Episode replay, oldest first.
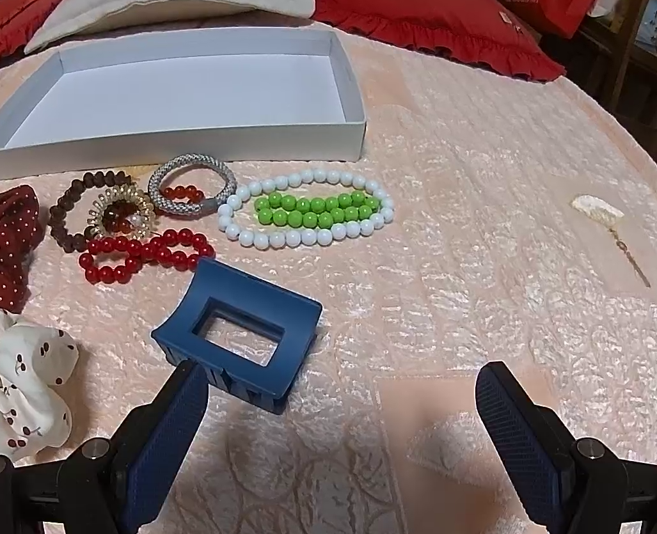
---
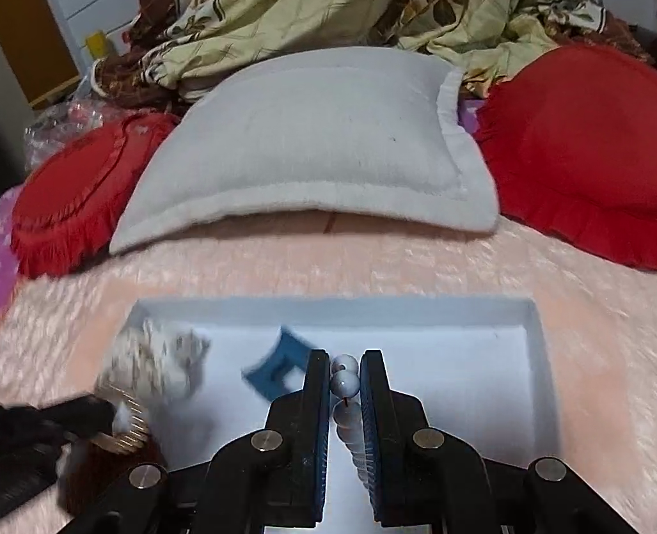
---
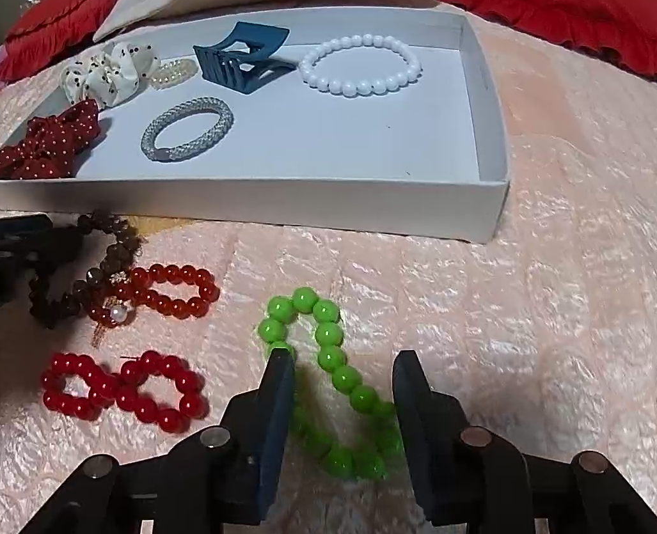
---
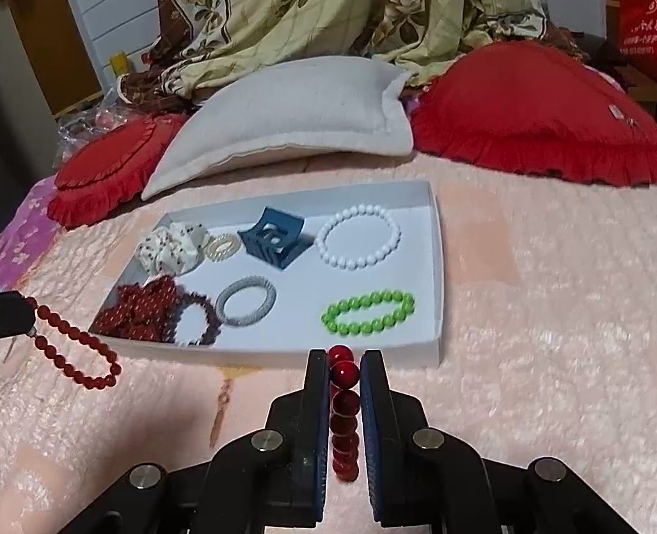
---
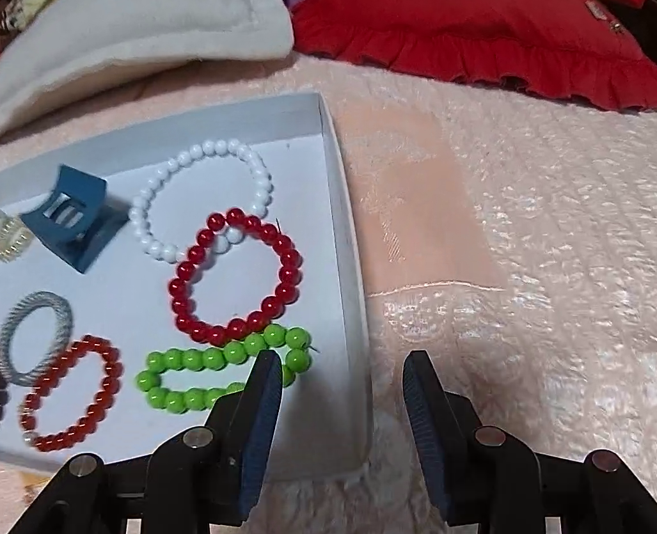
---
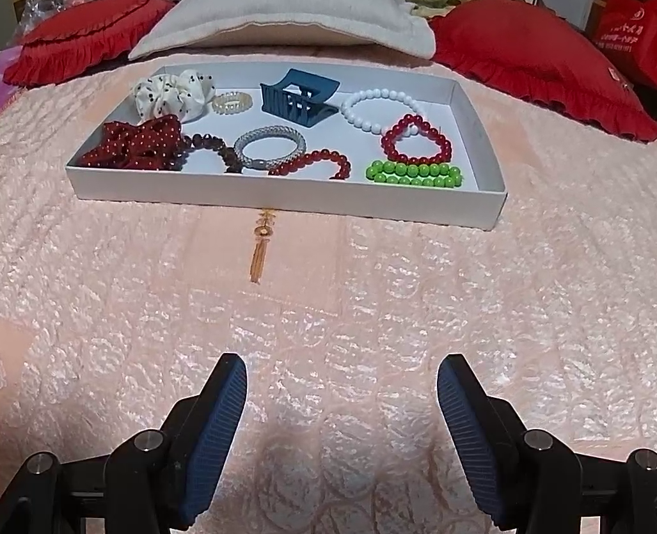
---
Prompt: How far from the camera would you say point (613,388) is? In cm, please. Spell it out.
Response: Eighteen centimetres

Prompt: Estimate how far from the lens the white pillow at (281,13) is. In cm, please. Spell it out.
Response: Forty-three centimetres

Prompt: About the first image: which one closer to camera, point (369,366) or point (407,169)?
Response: Point (369,366)

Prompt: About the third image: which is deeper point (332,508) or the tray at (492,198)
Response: The tray at (492,198)

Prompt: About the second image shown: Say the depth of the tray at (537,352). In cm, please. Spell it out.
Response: Twenty-three centimetres

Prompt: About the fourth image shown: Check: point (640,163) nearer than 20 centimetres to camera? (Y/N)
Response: N

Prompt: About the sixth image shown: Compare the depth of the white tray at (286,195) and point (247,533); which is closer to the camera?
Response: Point (247,533)

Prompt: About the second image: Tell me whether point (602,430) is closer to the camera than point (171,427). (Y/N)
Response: Y

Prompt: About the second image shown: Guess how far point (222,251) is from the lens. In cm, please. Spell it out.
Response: Forty centimetres

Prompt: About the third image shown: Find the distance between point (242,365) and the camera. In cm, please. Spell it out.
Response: Fourteen centimetres

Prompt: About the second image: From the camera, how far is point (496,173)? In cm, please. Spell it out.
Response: Thirty-six centimetres

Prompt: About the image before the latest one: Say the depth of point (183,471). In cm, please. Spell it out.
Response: Seven centimetres

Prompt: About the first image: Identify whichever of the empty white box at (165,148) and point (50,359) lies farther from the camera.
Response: The empty white box at (165,148)

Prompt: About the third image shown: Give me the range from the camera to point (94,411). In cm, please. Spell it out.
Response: Thirteen centimetres

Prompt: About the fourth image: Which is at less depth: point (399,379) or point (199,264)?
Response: Point (399,379)

